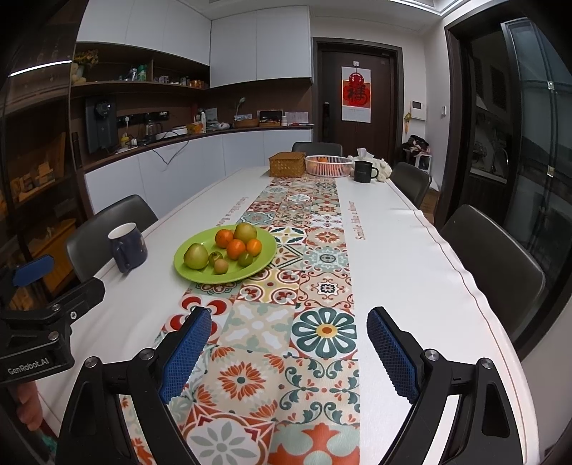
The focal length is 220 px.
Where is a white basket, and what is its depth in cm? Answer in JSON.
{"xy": [334, 167], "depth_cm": 99.2}
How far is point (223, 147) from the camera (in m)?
1.98
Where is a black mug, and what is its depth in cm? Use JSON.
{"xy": [362, 168], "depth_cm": 92.7}
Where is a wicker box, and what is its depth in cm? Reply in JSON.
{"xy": [285, 164], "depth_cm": 99.3}
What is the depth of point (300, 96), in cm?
188.3
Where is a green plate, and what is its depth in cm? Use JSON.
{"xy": [203, 277], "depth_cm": 37.0}
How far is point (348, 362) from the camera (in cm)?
24.4
